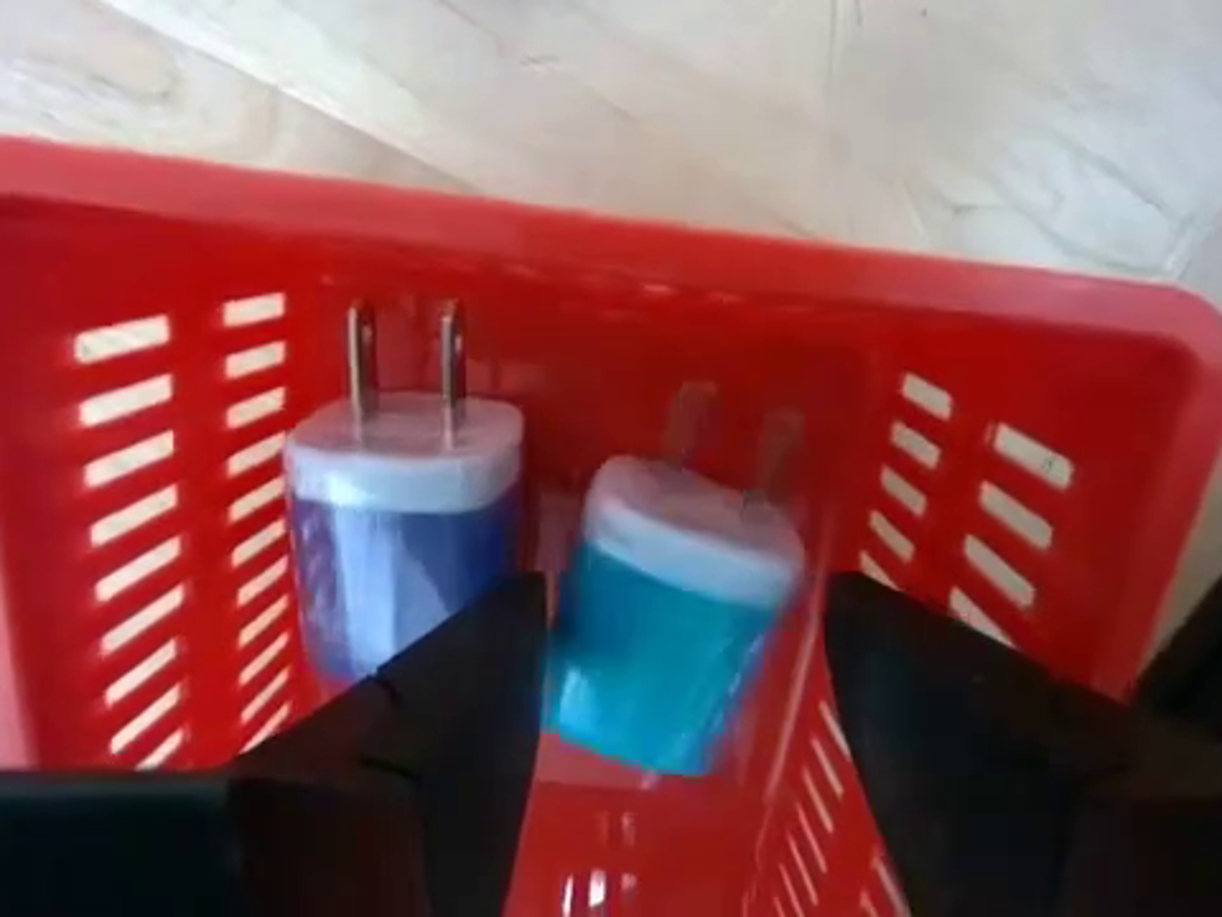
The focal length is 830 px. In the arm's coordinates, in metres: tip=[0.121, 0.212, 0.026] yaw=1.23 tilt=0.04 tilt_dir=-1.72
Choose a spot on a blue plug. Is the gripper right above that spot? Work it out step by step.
Blue plug: pixel (398, 520)
Going straight down, the gripper lands at: (683, 603)
Gap right in the picture ≈ -0.035 m
Gap up in the picture ≈ 0.013 m
Picture right, in the arm's axes = (cos(yaw), sin(yaw)) = (cos(1.23), sin(1.23)) = (0.334, 0.942)
Picture up, in the arm's axes = (-sin(yaw), cos(yaw)) = (-0.942, 0.334)
Move = gap right * picture right + gap up * picture up = -0.035 * (0.334, 0.942) + 0.013 * (-0.942, 0.334) = (-0.024, -0.029) m
Goal = tip + move = (0.121, 0.212) + (-0.024, -0.029) = (0.097, 0.183) m
Distance to move = sqrt((-0.024)^2 + (-0.029)^2) = 0.038 m
Lined up (within 0.02 m)? 0.038 >= 0.02, so no
